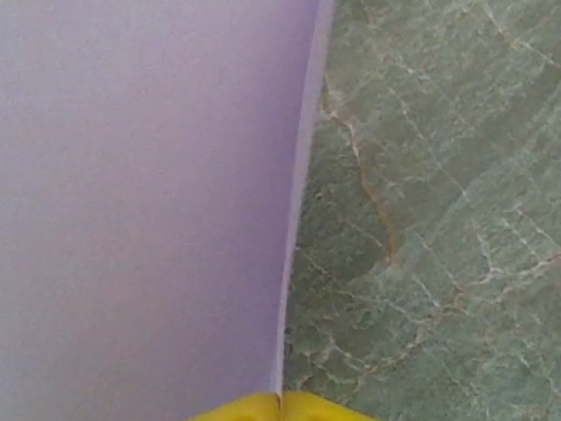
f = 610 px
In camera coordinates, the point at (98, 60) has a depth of 128 mm.
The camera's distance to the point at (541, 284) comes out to 127 mm.
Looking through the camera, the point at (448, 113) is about 127 mm away.
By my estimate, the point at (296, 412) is 83 mm from the camera.
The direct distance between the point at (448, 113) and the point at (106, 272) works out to 79 mm.
